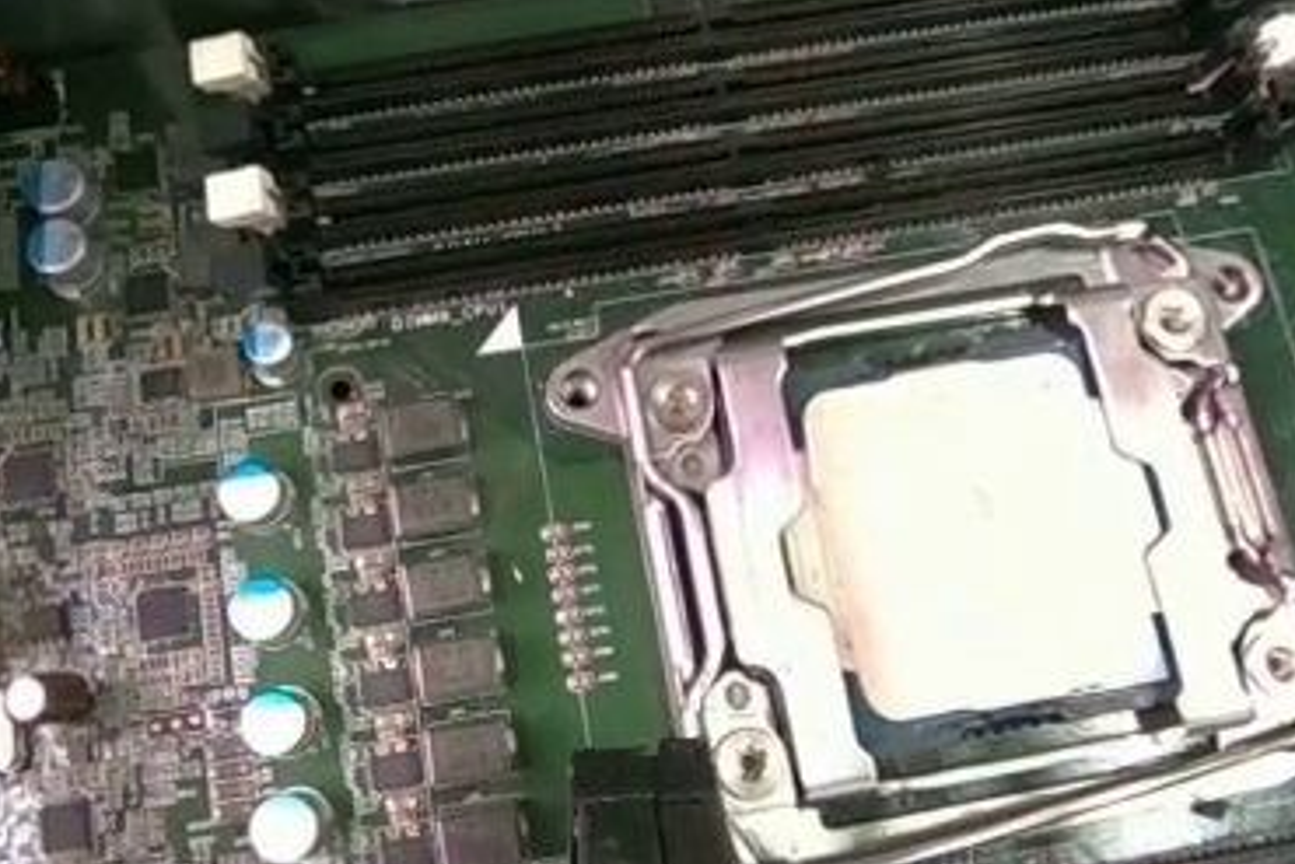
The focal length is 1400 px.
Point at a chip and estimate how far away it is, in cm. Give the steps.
Pixel: (428, 425)
Edges: (379, 436), (465, 422)
Size in pixels = sqrt((465 - 379)**2 + (436 - 422)**2) = 87 px
Actual size ~ 1.1 cm
Depth = focal length * actual size / size in pixels = 1400 * 1.1 / 87 = 17.7 cm
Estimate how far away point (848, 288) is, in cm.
19.3
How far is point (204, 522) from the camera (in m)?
0.185
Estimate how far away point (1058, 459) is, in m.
0.181
